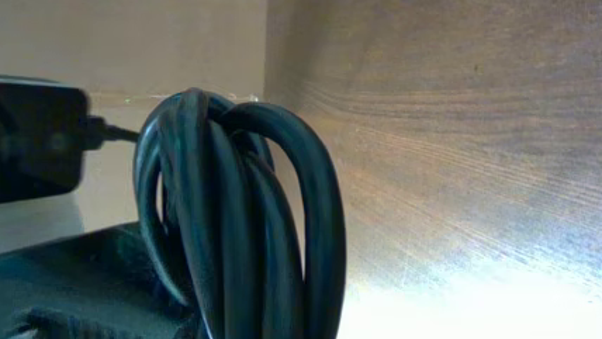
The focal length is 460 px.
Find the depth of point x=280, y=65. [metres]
Depth: 0.765 m.
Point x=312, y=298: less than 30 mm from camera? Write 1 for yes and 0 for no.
0
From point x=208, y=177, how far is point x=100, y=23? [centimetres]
My estimate is 79.5 cm.
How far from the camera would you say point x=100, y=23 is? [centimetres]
75.9 cm, roughly.
